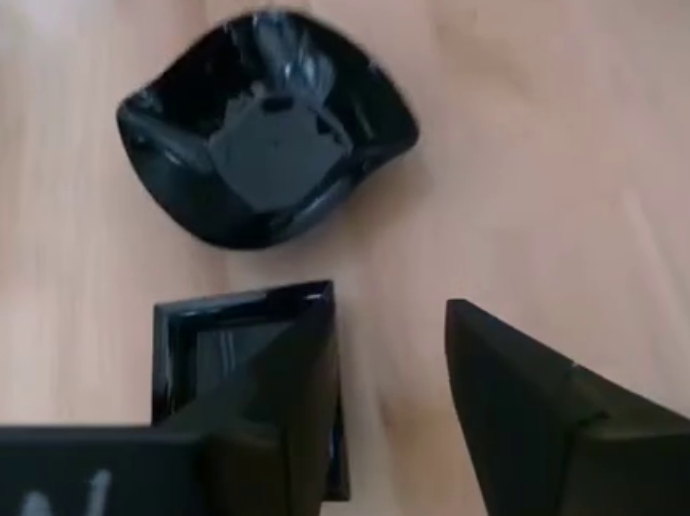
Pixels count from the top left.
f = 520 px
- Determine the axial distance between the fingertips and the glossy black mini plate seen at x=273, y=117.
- 8.5cm
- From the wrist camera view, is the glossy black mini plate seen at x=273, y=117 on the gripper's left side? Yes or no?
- yes
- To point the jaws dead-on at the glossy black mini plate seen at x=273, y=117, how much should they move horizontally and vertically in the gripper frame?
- left by 3.6cm; up by 3.3cm
